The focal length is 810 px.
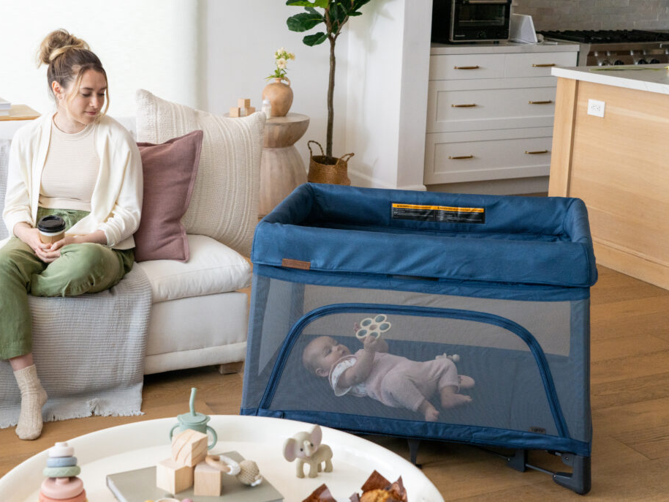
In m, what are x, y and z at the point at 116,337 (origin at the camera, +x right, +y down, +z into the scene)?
(-0.63, 0.25, 2.34)

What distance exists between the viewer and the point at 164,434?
153cm

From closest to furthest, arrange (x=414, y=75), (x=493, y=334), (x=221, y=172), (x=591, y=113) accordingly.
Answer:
(x=493, y=334)
(x=221, y=172)
(x=591, y=113)
(x=414, y=75)

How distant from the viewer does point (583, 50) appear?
16.1 feet

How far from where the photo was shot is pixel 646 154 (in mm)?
3535

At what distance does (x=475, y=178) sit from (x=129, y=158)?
2831 mm

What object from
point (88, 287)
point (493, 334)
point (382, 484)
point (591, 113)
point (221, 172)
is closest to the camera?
point (382, 484)

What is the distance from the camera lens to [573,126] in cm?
390

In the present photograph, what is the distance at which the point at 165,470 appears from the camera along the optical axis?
132cm

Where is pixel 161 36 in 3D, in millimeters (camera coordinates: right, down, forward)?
(-967, -1193, 4513)

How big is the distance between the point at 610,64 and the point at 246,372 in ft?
12.5

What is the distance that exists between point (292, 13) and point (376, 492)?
3.87 metres

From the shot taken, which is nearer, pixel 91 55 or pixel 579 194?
pixel 91 55

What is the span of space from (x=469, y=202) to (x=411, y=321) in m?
0.56

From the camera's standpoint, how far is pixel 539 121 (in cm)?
494

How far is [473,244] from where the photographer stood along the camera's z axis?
6.11 ft

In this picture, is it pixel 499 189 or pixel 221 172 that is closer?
pixel 221 172

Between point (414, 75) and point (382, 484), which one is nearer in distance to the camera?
point (382, 484)

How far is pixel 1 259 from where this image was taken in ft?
7.30

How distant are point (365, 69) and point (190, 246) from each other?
249cm

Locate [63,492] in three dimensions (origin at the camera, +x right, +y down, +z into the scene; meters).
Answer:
(-0.42, 0.37, 1.25)

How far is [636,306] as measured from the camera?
10.9 feet

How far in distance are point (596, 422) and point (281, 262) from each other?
110cm
